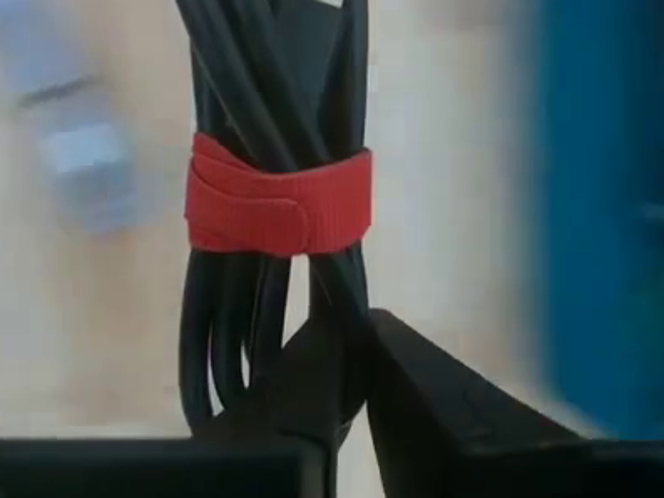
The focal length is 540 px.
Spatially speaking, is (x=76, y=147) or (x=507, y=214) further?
(x=507, y=214)

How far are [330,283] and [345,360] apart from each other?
0.045 ft

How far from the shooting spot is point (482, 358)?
288mm

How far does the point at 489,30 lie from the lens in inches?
11.01

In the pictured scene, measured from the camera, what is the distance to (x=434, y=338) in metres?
0.278

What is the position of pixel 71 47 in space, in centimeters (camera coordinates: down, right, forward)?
(-8.4, -10.9, 21.7)

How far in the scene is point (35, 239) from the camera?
0.710 feet

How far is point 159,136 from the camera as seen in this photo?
0.230 m

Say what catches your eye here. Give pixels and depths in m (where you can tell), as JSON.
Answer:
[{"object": "red strap", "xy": [276, 194], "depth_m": 0.092}, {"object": "coiled black cable", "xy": [266, 117]}]

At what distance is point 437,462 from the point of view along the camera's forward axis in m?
0.064

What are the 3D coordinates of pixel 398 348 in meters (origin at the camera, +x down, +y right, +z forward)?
(0.016, 0.010, 0.086)

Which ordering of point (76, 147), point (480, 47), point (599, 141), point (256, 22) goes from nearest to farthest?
point (256, 22), point (76, 147), point (480, 47), point (599, 141)

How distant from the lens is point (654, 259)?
12.64 inches

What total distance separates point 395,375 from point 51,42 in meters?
0.211

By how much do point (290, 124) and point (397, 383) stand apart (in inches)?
1.77

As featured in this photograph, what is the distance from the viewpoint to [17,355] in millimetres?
216

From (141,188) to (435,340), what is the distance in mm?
160

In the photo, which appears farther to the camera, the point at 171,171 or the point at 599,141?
the point at 599,141
